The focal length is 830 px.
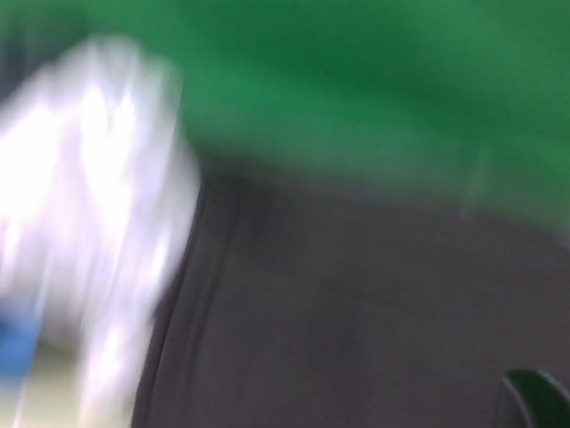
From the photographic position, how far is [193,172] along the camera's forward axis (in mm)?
466

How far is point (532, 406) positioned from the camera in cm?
10.5

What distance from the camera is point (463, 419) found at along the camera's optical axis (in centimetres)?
42.3

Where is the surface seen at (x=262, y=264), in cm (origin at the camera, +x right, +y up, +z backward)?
(-1.2, -2.7, -44.3)

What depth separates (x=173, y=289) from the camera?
1.355ft

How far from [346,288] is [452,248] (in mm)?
83

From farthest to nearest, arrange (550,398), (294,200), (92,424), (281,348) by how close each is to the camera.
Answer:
(294,200) > (281,348) > (92,424) > (550,398)

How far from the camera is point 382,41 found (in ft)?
1.78

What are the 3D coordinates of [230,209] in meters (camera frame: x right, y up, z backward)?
(-0.030, 0.002, -0.459)

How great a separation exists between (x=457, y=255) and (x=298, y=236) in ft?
0.33

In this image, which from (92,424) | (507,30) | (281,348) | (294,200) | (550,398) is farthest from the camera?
(507,30)

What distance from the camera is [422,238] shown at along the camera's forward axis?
49.4 cm

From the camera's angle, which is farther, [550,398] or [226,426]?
[226,426]

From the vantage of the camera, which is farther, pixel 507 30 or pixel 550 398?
pixel 507 30

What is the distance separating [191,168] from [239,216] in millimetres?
40

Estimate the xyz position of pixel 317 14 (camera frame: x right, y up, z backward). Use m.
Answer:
(0.020, 0.126, -0.526)

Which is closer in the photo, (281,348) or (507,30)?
(281,348)

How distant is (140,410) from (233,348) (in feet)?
0.19

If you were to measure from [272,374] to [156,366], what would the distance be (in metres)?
0.06

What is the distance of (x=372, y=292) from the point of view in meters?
0.46

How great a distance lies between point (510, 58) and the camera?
55.5cm

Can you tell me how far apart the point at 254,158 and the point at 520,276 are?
0.571 ft

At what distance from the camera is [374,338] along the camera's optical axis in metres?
0.44
